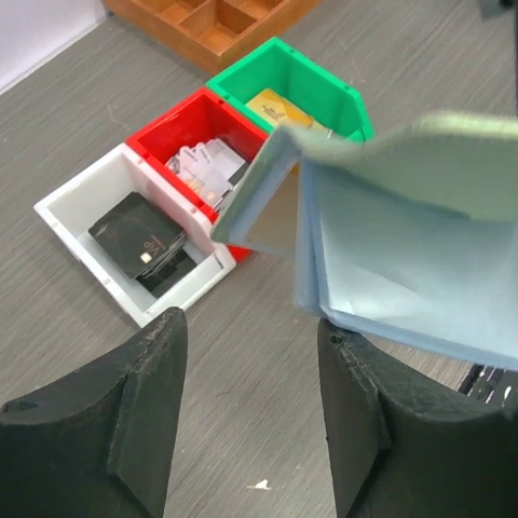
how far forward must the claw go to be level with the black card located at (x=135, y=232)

Looks like 11.0 inches.

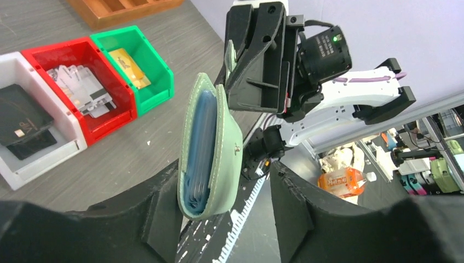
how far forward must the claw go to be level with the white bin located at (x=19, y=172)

Looks like 3.9 inches.

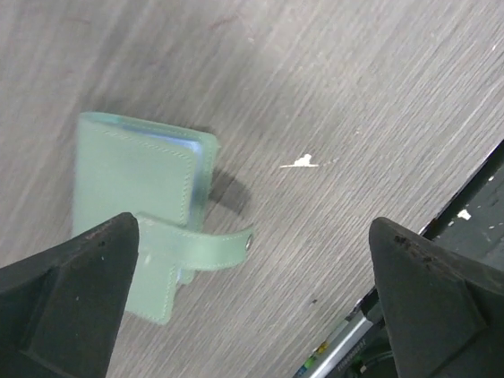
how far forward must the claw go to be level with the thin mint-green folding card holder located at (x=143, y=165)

Looks like 2.0 inches.

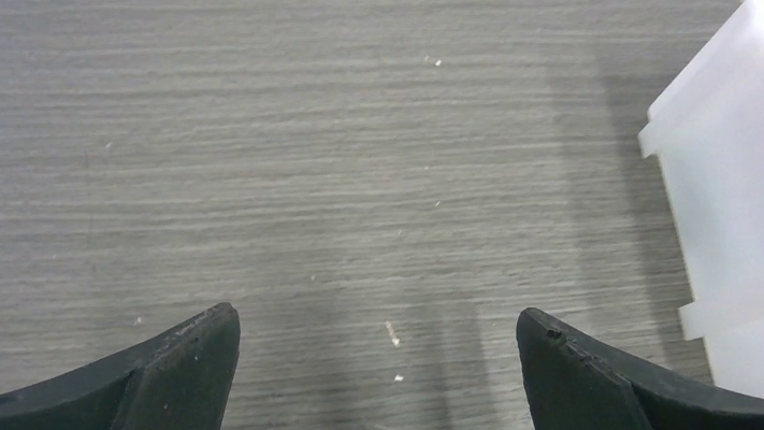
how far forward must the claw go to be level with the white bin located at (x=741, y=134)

Looks like 2.4 inches.

